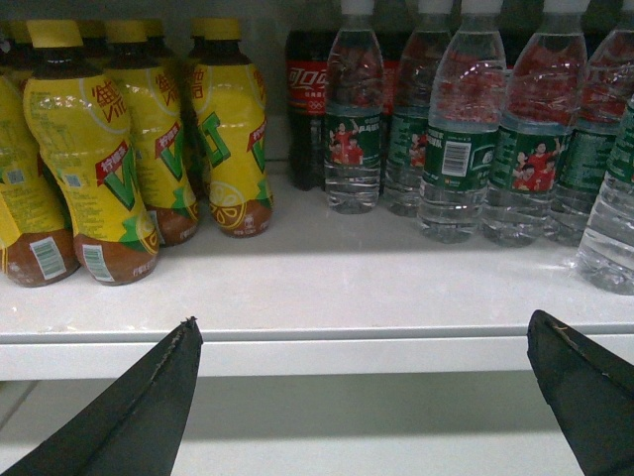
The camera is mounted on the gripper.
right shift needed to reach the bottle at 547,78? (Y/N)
Y

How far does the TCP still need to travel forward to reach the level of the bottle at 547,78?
Looking down the gripper's axis, the fingertips are behind the bottle at 547,78 by 27.7 cm.

